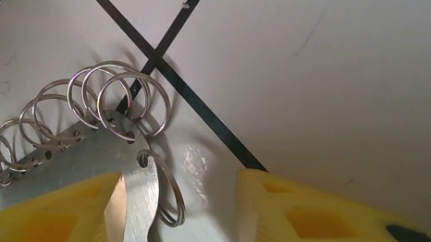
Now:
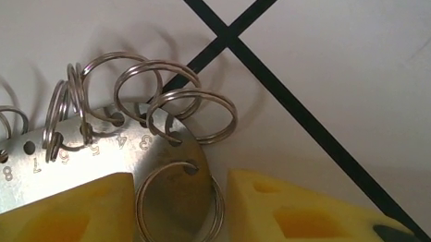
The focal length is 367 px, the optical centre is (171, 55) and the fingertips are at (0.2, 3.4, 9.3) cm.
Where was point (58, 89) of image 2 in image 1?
[63, 107]
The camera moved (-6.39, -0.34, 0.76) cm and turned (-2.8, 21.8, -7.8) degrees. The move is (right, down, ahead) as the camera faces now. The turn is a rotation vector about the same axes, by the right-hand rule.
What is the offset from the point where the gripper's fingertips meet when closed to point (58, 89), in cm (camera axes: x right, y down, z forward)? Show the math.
Same point in image 1: (63, 107)
Lens distortion: small
Corrected for the turn = (63, 107) rotated by (2.8, -21.8, 7.8) degrees = (-123, 69)
Disparity in x = -123 - 58 = -181 px
Pixels from centre = -123 - 171 = -294 px
Depth = (focal length × move right - pixels from centre × move ahead) / disparity = (367 × (-6.39) - (-294) × 0.76) / (-181) = (-2345.13 - (-223.44)) / (-181) = -2121.69 / (-181) = 11.7 cm
Right of the camera = (x - centre x) × depth / focal length = (58 - 171) × 11.7 / 367 = -3.6 cm
Down from the camera = (y - centre y) × depth / focal length = (89 - 55) × 11.7 / 367 = 1.1 cm
Offset = (right, down, depth) - fingertips = (-3.6, 1.1, 11.7) - (0.2, 3.4, 9.3) = (-3.8, -2.3, 2.4) cm
Between the fingers? no
